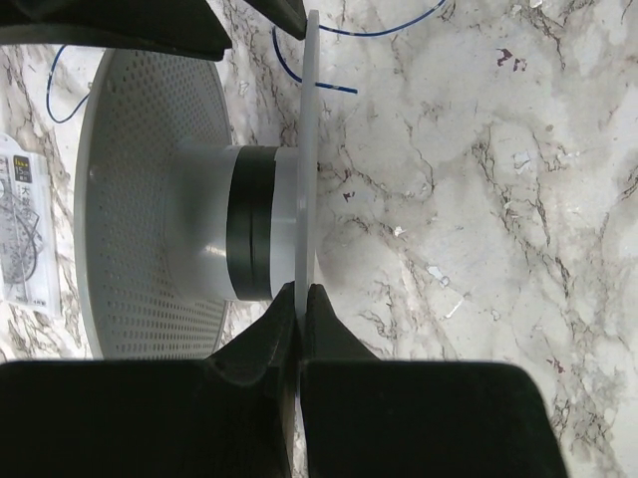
Input: In the actual world, point [592, 278] is how far from point [445, 352]? Answer in a sentence.
Output: My estimate is 11.7 centimeters.
Input: how far away is point [386, 232] from the camera in this shot
Answer in a sentence.
Output: I'd estimate 29.8 centimeters.
Input: Distance of point [445, 352] from camera < 10 centimeters? Write 1 for yes and 0 for no.
Output: 0
Input: In this picture, how far from the camera is point [199, 328]? Tell me briefly.
Output: 20.7 centimeters from the camera.
Input: Camera-to-point [592, 278] range? Tell me briefly.
Output: Roughly 26.6 centimeters.
Input: Roughly how far is point [594, 405] from point [614, 374] in the actual scene? Tell me briefly.
Output: Estimated: 2.9 centimeters.
